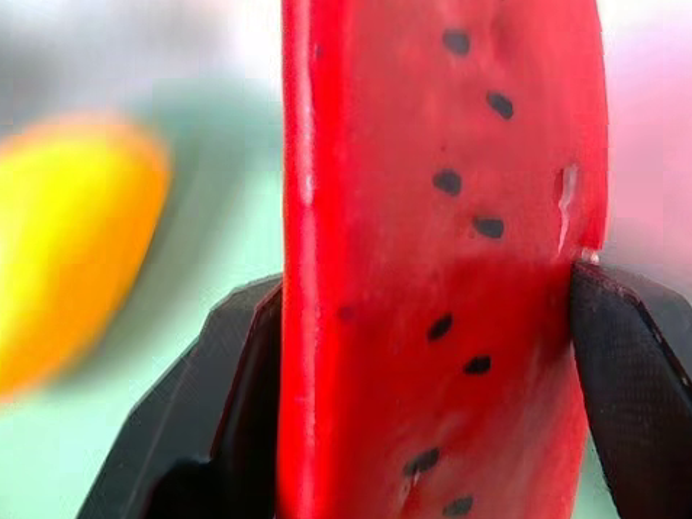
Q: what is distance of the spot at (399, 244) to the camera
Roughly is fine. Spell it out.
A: Six centimetres
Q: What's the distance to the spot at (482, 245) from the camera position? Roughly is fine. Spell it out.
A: Seven centimetres
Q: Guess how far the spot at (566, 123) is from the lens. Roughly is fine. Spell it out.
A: Nine centimetres
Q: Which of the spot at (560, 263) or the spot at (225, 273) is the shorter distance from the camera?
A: The spot at (560, 263)
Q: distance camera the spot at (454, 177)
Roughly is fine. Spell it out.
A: Seven centimetres
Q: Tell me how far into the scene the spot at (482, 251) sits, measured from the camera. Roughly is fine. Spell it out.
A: Seven centimetres
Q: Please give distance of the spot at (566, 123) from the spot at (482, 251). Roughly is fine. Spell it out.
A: Three centimetres
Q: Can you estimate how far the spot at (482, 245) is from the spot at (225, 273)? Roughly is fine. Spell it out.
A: Thirteen centimetres
